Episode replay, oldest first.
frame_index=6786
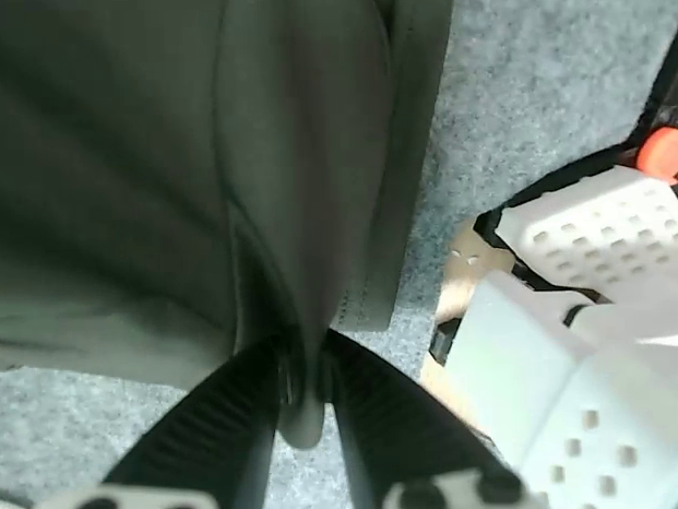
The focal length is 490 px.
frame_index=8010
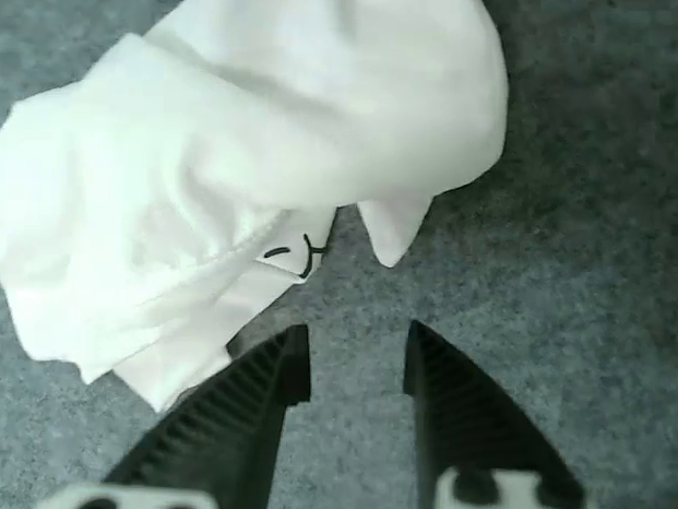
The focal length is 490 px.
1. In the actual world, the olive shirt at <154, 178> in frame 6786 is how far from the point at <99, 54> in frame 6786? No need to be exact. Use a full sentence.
The segment joining the olive shirt at <154, 178> in frame 6786 and the point at <99, 54> in frame 6786 has a length of 3 cm.
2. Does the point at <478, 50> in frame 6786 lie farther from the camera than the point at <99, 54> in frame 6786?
yes
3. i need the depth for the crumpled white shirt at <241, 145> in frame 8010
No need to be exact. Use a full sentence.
The camera depth at the crumpled white shirt at <241, 145> in frame 8010 is 15 cm.
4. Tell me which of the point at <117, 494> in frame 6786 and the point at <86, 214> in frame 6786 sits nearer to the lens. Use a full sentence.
Weighing the point at <117, 494> in frame 6786 against the point at <86, 214> in frame 6786 for camera distance, the nearer is the point at <117, 494> in frame 6786.
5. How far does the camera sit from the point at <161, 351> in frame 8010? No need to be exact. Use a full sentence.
The z-distance from the camera to the point at <161, 351> in frame 8010 is 20 cm.
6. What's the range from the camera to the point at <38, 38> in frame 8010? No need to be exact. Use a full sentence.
Along the camera's viewing axis, the point at <38, 38> in frame 8010 is 22 cm out.
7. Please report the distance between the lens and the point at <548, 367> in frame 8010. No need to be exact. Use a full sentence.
The z-distance from the camera to the point at <548, 367> in frame 8010 is 19 cm.
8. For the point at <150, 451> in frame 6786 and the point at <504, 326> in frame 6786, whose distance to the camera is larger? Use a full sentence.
Measured from the camera, the farther of the point at <150, 451> in frame 6786 and the point at <504, 326> in frame 6786 is the point at <504, 326> in frame 6786.
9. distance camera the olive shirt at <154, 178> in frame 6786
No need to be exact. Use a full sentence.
Seen from the camera, the olive shirt at <154, 178> in frame 6786 lies at a depth of 14 cm.
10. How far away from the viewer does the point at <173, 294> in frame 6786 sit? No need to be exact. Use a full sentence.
From the lens, the point at <173, 294> in frame 6786 is about 15 cm away.
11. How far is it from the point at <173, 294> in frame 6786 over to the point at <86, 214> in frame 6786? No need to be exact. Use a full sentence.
The real-world distance between the point at <173, 294> in frame 6786 and the point at <86, 214> in frame 6786 is approximately 3 cm.
